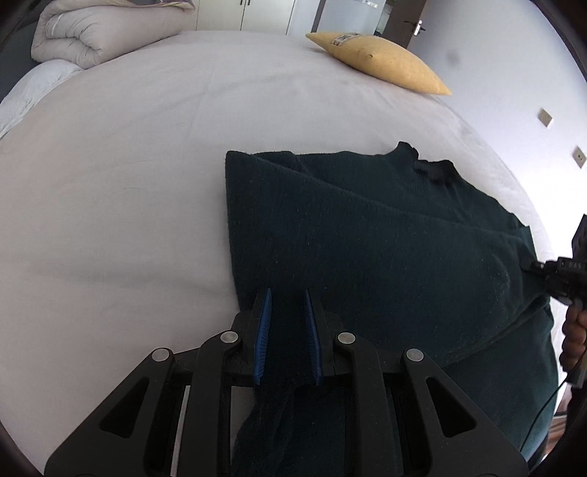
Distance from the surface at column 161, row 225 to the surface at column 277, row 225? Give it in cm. Best guess: 9.3 centimeters.
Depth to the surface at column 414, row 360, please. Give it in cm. Its depth is about 6.6 centimeters.
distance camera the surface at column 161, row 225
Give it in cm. Close to 16.2 centimeters.
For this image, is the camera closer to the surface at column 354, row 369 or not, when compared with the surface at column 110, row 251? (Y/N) Y.
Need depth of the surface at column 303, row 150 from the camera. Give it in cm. About 25.5 centimeters from the camera.
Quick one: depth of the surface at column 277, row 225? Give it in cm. 15.4 centimeters.
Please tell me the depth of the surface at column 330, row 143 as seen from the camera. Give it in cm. The surface at column 330, row 143 sits about 28.1 centimeters away.
